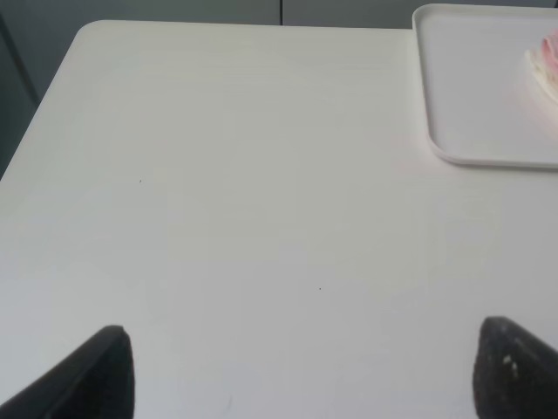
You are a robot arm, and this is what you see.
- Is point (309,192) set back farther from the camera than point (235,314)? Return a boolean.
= True
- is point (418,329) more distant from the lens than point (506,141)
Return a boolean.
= False
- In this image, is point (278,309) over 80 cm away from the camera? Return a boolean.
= False
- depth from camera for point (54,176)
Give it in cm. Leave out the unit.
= 50.9
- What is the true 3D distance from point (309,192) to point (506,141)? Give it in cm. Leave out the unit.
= 21.3
